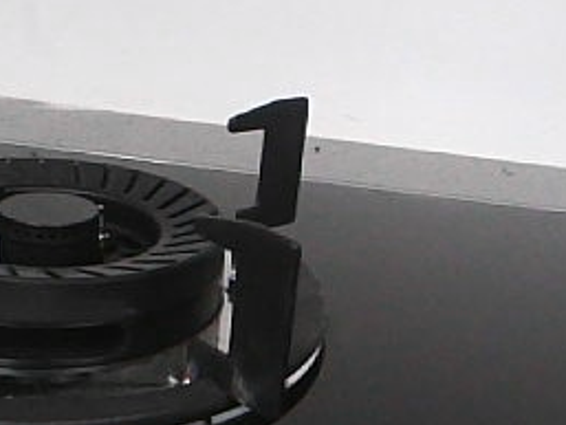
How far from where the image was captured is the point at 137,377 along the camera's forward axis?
295mm

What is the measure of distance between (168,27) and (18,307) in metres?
0.315

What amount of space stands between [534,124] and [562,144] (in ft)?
0.065

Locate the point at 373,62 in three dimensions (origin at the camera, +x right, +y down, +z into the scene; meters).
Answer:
(0.048, -0.079, 0.579)

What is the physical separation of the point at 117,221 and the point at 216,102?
233 millimetres

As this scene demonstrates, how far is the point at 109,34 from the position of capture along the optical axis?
58.1 centimetres

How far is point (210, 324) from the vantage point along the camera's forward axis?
0.327 meters

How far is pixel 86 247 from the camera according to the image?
0.329 meters

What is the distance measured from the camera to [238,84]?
1.923 ft

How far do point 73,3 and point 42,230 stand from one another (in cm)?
28.3

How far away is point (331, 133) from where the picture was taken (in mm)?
593

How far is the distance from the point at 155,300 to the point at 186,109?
11.84 inches

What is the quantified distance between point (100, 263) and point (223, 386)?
6.9 centimetres

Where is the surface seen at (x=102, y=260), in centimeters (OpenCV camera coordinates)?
(-5.6, 1.5, 33.9)

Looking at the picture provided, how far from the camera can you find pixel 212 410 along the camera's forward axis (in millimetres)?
283

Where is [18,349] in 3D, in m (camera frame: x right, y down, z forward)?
(-0.070, 0.037, 0.292)

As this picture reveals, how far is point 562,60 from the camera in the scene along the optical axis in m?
0.573

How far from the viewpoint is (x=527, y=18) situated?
22.31 inches
